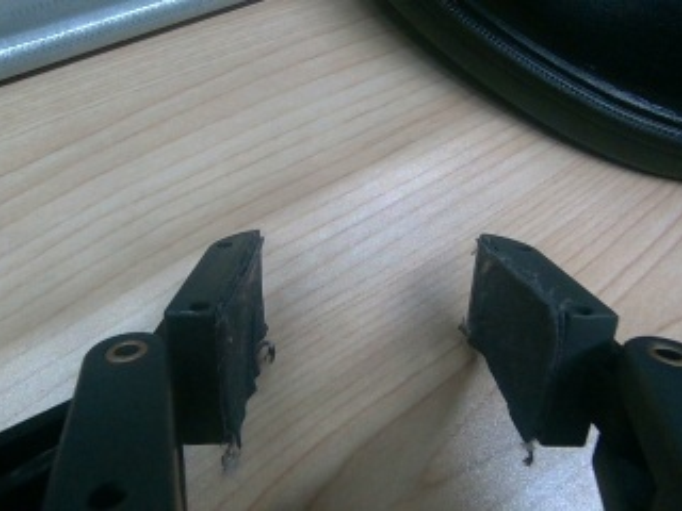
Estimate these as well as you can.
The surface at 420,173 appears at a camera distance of 5.4 in.
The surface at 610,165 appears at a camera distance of 5.7 in.
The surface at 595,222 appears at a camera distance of 5.3 in.
